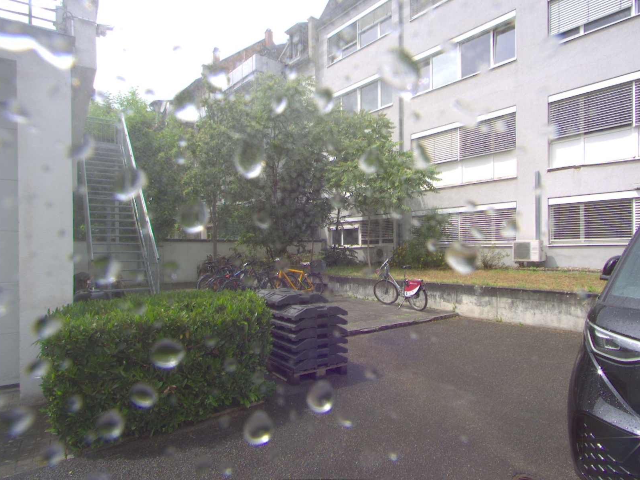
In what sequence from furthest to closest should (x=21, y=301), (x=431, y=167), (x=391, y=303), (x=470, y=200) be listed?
(x=470, y=200), (x=431, y=167), (x=391, y=303), (x=21, y=301)

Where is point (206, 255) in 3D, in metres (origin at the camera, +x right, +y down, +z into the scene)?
(-4.89, 0.66, 16.95)

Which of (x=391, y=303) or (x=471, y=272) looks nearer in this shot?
(x=391, y=303)

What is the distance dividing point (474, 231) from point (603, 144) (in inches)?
195

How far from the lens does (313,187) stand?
537 inches

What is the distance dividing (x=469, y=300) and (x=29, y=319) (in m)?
7.60

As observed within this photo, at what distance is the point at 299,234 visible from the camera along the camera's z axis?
1415cm

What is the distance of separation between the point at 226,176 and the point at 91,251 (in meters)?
5.87

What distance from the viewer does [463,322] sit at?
8.00 m

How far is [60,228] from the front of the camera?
4.57m

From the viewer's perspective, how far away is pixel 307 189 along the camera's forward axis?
13412 mm

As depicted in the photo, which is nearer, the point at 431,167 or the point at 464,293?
the point at 464,293

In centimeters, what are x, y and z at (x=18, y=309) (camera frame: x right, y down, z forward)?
(-332, 74, 434)

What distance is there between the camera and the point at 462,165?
48.3ft

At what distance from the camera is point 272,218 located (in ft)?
48.8

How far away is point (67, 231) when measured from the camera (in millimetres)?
4594

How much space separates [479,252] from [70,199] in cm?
1273

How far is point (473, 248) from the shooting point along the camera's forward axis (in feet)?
46.5

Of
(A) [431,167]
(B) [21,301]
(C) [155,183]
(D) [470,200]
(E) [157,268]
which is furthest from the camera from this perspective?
(C) [155,183]

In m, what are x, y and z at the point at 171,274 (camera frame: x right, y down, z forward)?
(-6.07, 1.36, 16.12)

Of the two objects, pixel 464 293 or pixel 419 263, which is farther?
pixel 419 263

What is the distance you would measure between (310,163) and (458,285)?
6.77 meters

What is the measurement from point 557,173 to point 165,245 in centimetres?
1431
